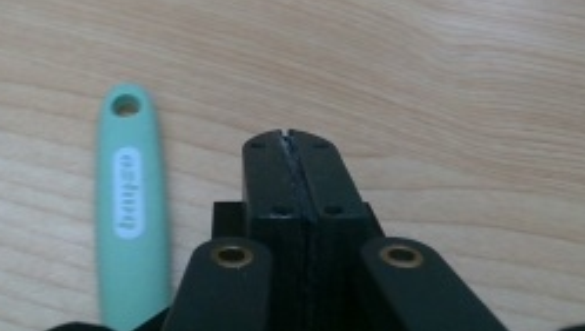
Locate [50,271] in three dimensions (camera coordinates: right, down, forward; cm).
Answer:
(-5.8, 2.6, 11.9)

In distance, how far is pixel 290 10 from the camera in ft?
0.554

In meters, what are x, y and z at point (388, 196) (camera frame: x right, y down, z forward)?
(0.026, 0.008, 0.143)

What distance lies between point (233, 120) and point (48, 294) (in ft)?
0.217

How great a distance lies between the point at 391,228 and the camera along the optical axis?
0.455ft

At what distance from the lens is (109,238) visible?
0.118 m

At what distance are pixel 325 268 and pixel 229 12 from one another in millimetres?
111

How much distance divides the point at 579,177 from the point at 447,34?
0.195ft

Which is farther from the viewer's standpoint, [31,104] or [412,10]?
[412,10]

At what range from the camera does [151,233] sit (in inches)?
4.72

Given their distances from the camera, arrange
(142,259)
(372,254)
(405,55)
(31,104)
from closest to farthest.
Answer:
1. (372,254)
2. (142,259)
3. (31,104)
4. (405,55)

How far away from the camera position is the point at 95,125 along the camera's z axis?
0.138m

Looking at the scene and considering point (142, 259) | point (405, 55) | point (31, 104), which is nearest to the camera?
point (142, 259)

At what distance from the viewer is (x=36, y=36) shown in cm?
14.9

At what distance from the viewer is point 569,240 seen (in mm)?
146

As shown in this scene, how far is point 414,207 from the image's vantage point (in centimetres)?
14.3

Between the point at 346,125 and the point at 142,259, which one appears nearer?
the point at 142,259

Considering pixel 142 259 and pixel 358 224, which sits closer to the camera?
pixel 358 224

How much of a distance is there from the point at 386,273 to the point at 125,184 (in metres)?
0.077

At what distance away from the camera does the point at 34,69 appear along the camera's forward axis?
0.470 ft

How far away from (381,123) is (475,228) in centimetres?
3.9

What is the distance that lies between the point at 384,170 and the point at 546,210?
0.046 metres

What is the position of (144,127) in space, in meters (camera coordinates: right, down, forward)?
(-0.040, -0.010, 0.133)
